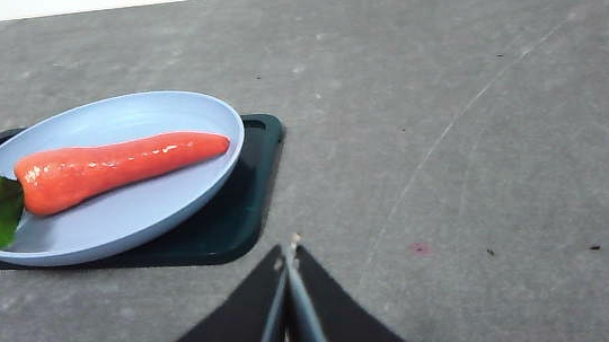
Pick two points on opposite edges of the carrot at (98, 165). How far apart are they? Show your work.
Actual size ≈ 12.1 cm
Edges: (23, 189), (204, 133)
Size in pixels = √((204 - 23)² + (189 - 133)²) = 189 px
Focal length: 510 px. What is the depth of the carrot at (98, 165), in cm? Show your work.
Distance = focal length × actual size / size in pixels = 510 × 12.1 / 189 = 32.7 cm
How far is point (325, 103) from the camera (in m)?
0.44
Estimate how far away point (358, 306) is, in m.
0.10
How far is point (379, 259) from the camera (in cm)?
28.4
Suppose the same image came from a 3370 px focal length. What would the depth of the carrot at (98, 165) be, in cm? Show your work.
Distance = focal length × actual size / size in pixels = 3370 × 12.1 / 189 = 215.8 cm
